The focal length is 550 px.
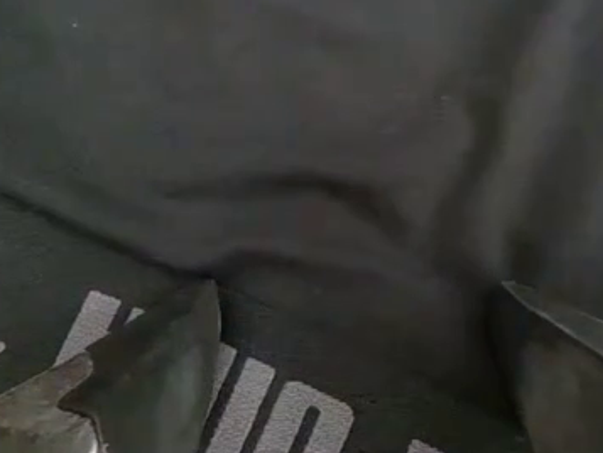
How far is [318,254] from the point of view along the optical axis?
0.111 metres

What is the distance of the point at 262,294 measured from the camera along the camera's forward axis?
11.1 cm

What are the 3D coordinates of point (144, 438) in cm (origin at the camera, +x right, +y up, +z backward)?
(-2.1, -2.8, -7.2)

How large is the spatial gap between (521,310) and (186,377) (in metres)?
0.057

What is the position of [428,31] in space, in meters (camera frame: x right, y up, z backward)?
(0.027, 0.042, -0.115)

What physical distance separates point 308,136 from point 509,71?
4.5 cm

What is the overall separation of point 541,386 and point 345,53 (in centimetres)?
7.3

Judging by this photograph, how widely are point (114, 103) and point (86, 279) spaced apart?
3.6cm

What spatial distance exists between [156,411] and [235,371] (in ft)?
0.110

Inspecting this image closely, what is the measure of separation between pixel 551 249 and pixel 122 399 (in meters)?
0.088

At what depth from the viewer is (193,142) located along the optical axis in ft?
0.366

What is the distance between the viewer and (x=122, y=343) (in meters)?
0.078

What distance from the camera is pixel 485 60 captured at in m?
0.115

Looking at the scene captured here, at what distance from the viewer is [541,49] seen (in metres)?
0.114

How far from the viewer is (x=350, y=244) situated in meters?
0.111

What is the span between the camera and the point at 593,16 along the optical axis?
116 millimetres

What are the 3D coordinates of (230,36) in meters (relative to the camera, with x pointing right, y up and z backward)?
(-0.015, 0.040, -0.114)

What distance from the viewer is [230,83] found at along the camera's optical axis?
11.3cm
